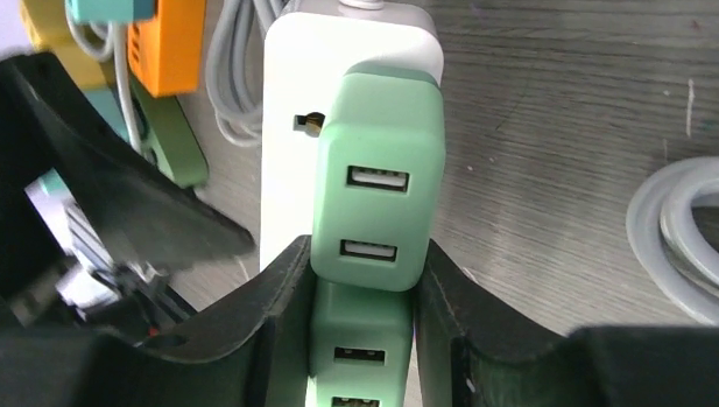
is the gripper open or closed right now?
closed on an object
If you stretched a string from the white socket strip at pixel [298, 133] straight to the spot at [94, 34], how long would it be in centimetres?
31.5 cm
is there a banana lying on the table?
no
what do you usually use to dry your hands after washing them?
a towel
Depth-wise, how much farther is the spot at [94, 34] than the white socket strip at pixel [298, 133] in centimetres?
23.3 cm
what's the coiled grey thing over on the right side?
a coiled cable
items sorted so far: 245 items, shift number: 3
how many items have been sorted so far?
245 items
